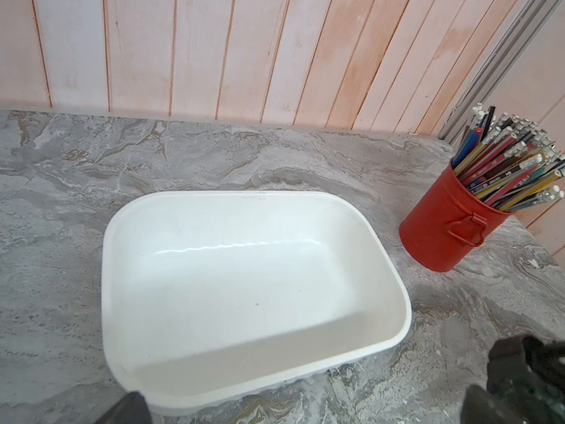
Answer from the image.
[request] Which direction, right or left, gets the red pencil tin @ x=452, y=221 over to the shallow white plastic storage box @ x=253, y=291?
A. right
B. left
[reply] B
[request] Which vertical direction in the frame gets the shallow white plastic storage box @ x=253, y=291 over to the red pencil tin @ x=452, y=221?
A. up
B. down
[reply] A
